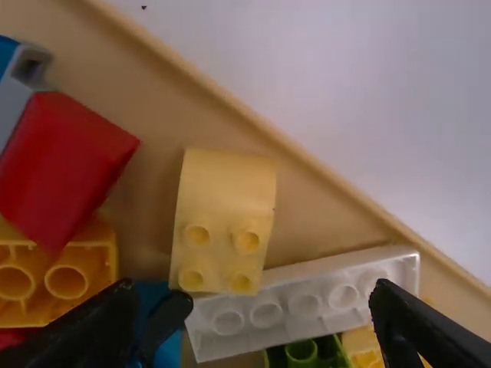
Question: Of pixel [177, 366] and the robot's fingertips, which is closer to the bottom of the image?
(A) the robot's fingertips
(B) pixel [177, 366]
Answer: B

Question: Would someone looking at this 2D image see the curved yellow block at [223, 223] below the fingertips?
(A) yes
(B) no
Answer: B

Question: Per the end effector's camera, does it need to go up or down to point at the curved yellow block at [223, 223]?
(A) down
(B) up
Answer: B

